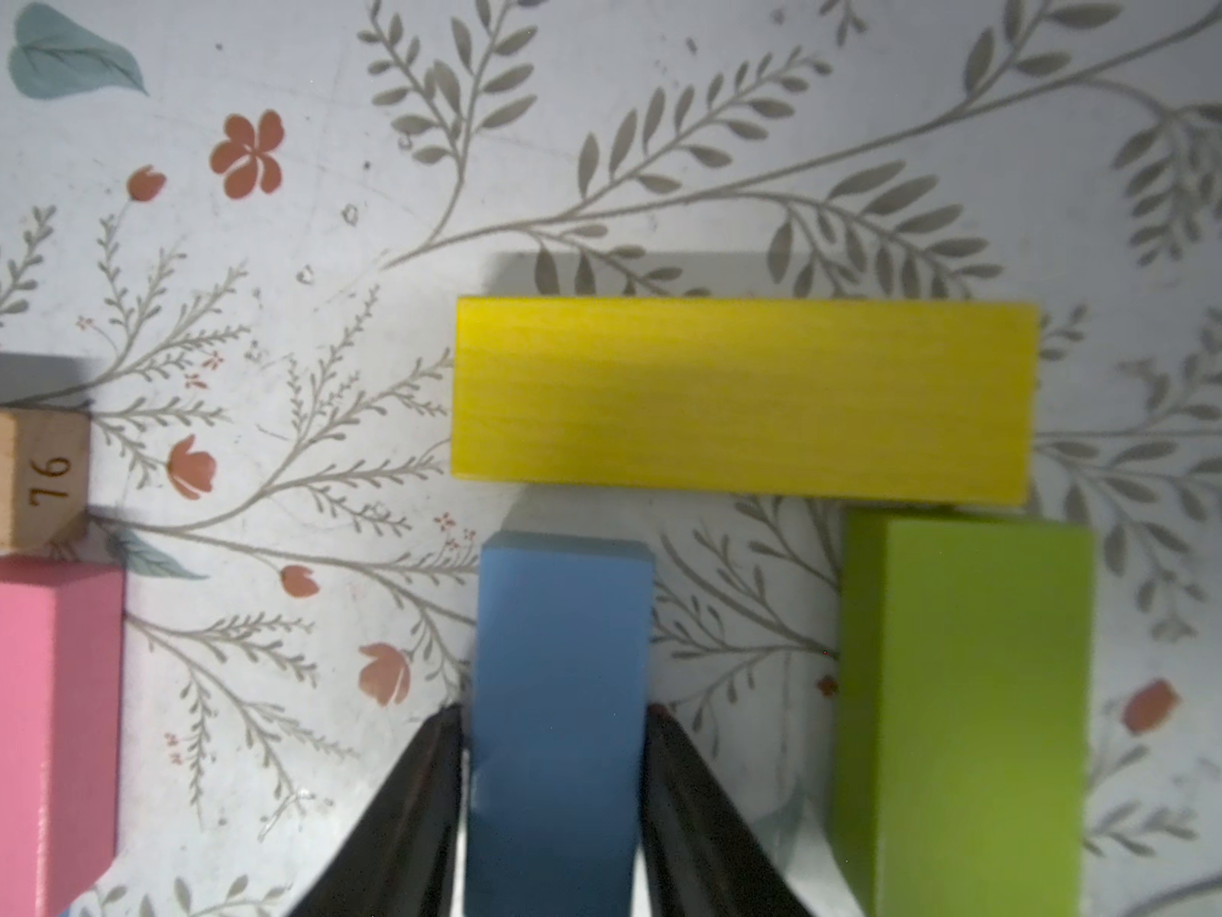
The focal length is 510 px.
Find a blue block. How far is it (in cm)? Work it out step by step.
Pixel: (559, 689)
Edge pixels: (471, 723), (643, 733)
Span in pixels = √((643 − 471)² + (733 − 723)²) = 172 px
Actual span ≈ 2.8 cm
Depth = focal length × actual span ÷ span in pixels = 510 × 2.8 ÷ 172 = 8.3 cm
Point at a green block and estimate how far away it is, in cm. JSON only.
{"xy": [967, 597], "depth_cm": 7.7}
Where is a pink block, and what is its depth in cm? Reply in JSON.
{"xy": [20, 619], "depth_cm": 9.4}
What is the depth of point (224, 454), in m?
0.105
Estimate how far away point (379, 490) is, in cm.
10.2
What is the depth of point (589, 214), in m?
0.097
